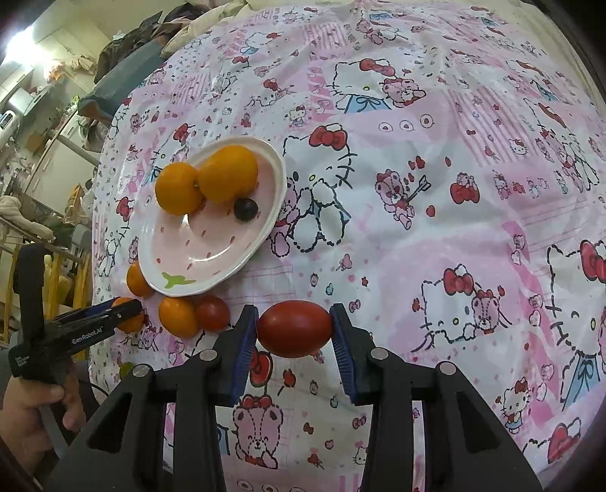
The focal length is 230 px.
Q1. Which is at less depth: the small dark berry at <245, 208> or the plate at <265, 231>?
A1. the plate

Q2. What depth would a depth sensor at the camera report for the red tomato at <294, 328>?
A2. 10.4 cm

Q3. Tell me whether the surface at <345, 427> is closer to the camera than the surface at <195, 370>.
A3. nope

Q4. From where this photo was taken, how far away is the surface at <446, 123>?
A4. 16.4 cm

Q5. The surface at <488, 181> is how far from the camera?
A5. 13.9 cm

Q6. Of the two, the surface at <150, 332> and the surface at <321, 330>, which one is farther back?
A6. the surface at <150, 332>

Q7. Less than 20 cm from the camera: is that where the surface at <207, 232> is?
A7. nope

